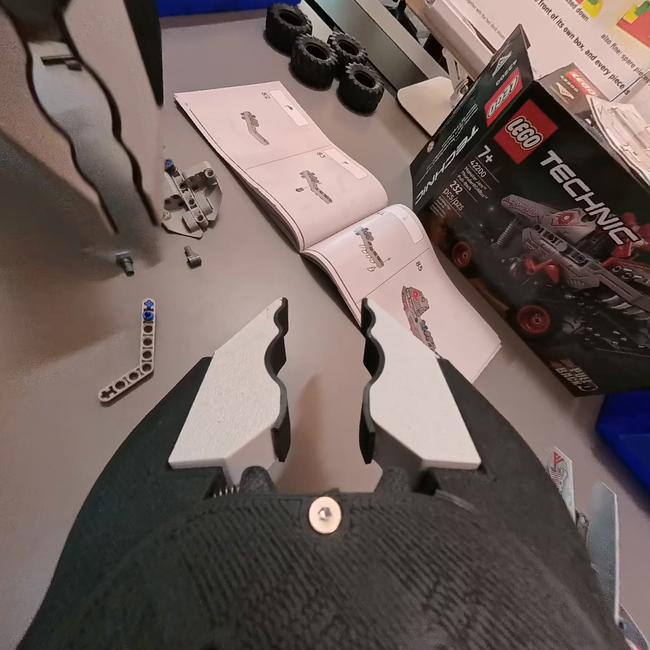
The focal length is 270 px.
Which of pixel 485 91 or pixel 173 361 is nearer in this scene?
pixel 173 361

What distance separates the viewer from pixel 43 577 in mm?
132

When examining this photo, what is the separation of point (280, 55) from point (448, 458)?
461 mm

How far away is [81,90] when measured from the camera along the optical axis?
0.229 meters

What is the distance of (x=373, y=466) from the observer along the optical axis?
0.201 metres

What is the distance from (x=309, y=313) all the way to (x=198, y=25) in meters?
0.358

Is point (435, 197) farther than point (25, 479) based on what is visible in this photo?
Yes

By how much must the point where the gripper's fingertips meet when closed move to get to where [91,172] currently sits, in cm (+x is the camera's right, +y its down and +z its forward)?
(-17.8, -10.2, 5.6)

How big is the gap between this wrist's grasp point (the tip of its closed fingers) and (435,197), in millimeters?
204

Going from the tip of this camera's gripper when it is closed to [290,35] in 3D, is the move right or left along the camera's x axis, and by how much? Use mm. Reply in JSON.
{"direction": "left", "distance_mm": 40}

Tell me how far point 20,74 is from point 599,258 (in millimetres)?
359

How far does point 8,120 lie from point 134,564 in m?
0.180

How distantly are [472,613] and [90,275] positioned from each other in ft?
0.796

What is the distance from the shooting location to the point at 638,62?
0.235 m

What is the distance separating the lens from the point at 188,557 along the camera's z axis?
4.5cm

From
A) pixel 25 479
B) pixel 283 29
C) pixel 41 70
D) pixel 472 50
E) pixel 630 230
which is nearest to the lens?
pixel 25 479

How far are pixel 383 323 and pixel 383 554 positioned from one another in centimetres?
7.7

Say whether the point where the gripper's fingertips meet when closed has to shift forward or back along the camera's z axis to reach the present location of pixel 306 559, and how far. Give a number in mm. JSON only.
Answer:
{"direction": "back", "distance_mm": 108}

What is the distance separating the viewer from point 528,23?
10.13 inches

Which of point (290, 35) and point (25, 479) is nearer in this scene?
point (25, 479)

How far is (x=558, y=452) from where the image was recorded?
166 mm

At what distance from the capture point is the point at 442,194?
271 mm

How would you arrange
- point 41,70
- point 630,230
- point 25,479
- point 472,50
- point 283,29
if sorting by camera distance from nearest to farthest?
point 25,479, point 630,230, point 41,70, point 472,50, point 283,29

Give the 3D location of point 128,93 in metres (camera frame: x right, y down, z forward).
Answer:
(-0.097, -0.114, 0.135)

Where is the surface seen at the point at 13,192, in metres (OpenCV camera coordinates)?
(-0.212, -0.090, 0.186)

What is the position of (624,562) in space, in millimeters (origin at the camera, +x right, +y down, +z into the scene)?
(264, 209, 240)

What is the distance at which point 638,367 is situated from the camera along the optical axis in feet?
0.775
